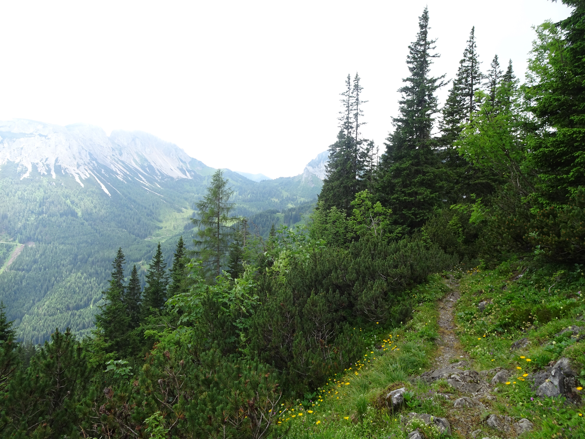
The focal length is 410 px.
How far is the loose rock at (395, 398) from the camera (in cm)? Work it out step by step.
Edge pixels: (395, 389), (395, 410)
True span ~ 16.7 cm
Span in pixels = 410 - 389 = 21 px
Distance from the camera = focal length * true span / span in pixels = 410 * 16.7 / 21 = 326.0 cm
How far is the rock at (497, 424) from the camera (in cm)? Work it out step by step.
Edge pixels: (486, 421), (510, 425)
True span ~ 17.0 cm
Span in pixels = sqrt((510 - 486)**2 + (425 - 421)**2) = 24 px
Distance from the camera = focal length * true span / span in pixels = 410 * 17.0 / 24 = 290.4 cm
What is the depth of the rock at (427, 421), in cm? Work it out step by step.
Edge pixels: (401, 417), (451, 431)
True span ~ 35.0 cm
Span in pixels = sqrt((451 - 401)**2 + (431 - 417)**2) = 52 px
Distance from the camera = focal length * true span / span in pixels = 410 * 35.0 / 52 = 276.0 cm
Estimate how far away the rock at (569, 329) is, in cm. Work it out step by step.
Edge pixels: (555, 335), (583, 330)
True span ~ 31.2 cm
Span in pixels = sqrt((583 - 555)**2 + (335 - 330)**2) = 28 px
Distance from the camera = focal length * true span / span in pixels = 410 * 31.2 / 28 = 456.9 cm
